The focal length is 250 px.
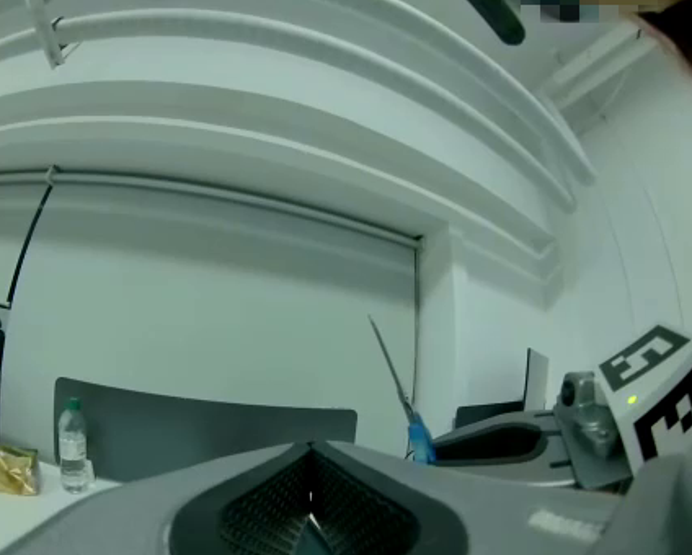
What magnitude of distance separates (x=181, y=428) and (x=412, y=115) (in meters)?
1.54

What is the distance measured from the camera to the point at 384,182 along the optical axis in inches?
41.06

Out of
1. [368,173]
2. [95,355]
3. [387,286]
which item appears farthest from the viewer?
[387,286]

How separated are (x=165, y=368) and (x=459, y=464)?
0.89 metres

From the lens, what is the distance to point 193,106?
797mm

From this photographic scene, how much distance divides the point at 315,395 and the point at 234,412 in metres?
0.41

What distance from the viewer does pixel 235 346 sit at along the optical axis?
788mm

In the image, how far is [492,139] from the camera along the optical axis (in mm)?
925

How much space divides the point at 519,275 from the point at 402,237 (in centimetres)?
83.6

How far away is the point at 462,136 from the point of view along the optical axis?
126.6 centimetres

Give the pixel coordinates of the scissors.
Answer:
[400,389]

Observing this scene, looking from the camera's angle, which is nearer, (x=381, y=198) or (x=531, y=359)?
(x=531, y=359)

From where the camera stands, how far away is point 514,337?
4.028 feet

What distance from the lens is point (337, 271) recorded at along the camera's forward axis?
1057 millimetres

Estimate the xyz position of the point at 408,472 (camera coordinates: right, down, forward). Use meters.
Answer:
(0.025, 0.068, 0.071)

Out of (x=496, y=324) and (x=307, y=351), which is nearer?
(x=307, y=351)

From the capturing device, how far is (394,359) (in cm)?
104.2

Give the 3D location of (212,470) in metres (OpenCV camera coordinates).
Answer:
(-0.047, 0.068, 0.063)
